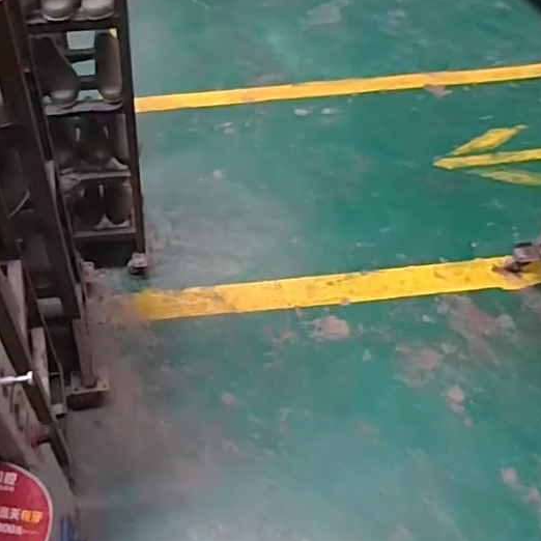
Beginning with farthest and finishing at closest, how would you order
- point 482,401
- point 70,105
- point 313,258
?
point 313,258, point 482,401, point 70,105

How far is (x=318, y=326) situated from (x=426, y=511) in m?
0.54

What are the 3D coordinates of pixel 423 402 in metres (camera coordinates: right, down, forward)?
(0.379, 0.340, 1.640)

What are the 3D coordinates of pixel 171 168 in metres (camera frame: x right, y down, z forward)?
(-0.367, -0.369, 2.077)

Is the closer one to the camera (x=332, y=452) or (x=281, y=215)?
(x=332, y=452)

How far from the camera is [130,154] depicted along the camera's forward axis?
57.41 inches

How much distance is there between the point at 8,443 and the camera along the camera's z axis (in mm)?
812

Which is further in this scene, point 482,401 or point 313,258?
point 313,258

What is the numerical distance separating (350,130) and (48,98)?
1253mm

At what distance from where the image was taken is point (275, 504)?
141.5cm

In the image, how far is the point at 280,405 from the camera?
62.25 inches

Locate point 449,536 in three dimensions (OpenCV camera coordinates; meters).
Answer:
(0.397, 0.615, 1.489)

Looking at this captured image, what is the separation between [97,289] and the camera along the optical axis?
5.732 feet

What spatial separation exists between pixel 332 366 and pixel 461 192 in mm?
1012

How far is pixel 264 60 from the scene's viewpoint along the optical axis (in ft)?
9.15

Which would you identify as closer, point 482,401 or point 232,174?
point 482,401

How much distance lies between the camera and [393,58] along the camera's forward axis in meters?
2.67

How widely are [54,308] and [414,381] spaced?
38.15 inches

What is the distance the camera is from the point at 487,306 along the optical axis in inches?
75.72

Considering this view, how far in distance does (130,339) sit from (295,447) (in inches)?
20.34

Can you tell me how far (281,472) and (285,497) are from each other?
2.56 inches

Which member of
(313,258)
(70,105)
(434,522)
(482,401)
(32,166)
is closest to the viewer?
(32,166)

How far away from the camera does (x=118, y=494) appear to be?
4.642ft
